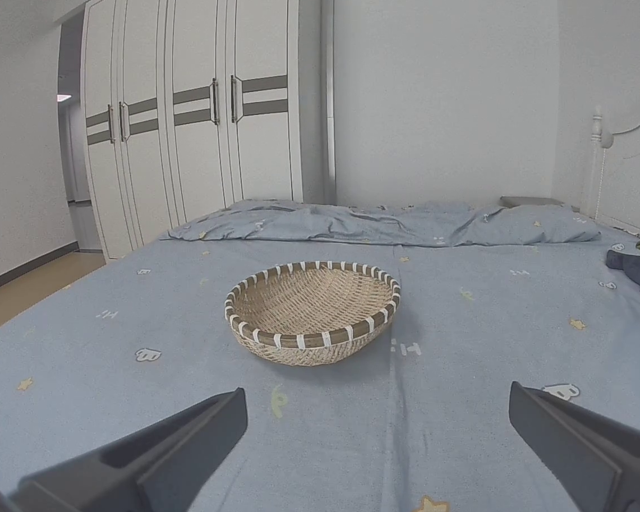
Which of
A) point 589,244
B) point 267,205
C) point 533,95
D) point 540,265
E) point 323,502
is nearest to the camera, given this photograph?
point 323,502

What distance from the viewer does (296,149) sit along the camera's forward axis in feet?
4.61

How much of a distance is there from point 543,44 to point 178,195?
8.218 feet

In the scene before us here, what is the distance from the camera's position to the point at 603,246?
2.295 ft

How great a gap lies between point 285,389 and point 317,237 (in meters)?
0.64

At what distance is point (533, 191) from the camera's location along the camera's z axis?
163.3cm

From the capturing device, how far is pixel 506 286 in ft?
1.83

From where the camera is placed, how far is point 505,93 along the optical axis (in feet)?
4.84

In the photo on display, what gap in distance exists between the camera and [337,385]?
36.2 centimetres

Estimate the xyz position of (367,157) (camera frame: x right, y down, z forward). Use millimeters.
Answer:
(295, -649, 1832)

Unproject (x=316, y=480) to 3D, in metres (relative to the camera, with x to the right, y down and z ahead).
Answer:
(-0.012, 0.214, 0.240)

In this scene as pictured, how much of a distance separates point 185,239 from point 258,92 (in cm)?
80.3

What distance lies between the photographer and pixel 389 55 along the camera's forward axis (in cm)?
158.0

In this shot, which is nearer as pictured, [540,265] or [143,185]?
[540,265]

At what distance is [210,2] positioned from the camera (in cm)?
121.8

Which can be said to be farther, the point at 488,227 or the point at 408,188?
the point at 408,188

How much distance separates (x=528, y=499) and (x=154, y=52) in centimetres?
215.2

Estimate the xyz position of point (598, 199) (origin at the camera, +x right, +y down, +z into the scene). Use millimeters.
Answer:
(1371, -281, 1021)

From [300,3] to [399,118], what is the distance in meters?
0.90

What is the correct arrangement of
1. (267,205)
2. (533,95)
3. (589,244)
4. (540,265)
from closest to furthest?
(540,265), (589,244), (267,205), (533,95)

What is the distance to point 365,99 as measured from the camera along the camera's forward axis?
5.608 ft

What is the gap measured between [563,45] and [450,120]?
0.96 m

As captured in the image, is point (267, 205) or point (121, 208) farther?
point (121, 208)
